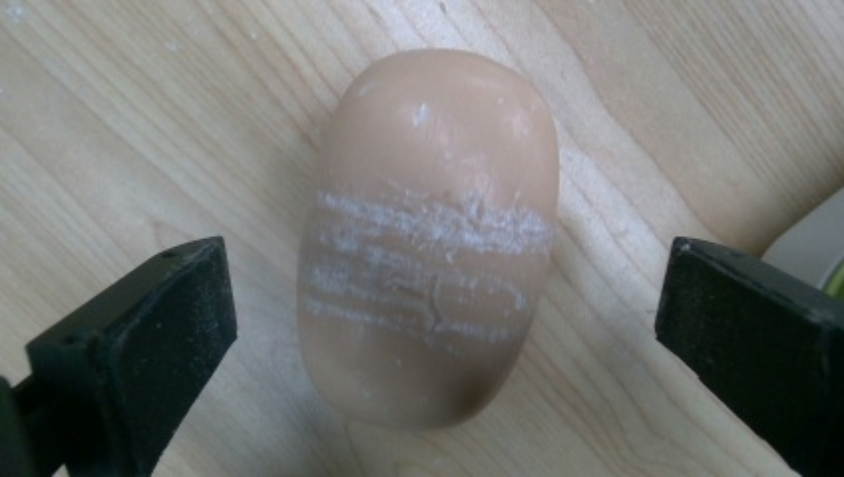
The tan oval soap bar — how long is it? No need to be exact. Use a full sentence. Along its longest axis, the tan oval soap bar measures 74 mm.
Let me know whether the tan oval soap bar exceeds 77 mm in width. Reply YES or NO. NO.
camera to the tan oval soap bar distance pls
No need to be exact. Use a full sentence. The distance from the camera to the tan oval soap bar is 77 mm.
